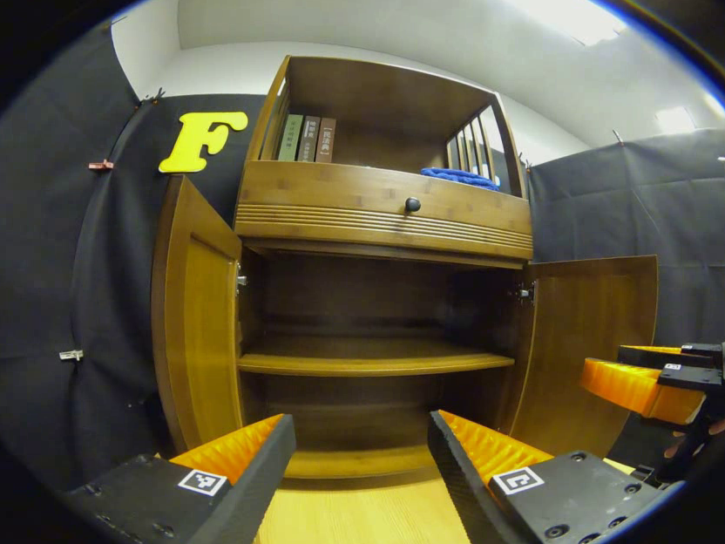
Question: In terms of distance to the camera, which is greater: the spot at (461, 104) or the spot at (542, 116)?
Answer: the spot at (542, 116)

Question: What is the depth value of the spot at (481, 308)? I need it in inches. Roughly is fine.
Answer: roughly 24 inches

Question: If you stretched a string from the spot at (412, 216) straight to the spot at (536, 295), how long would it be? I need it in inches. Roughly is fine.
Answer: roughly 11 inches

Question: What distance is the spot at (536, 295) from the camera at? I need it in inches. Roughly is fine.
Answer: roughly 17 inches

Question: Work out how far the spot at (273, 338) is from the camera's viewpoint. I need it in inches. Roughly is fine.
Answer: roughly 24 inches

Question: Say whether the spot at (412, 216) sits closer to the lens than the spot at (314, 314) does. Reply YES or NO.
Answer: YES

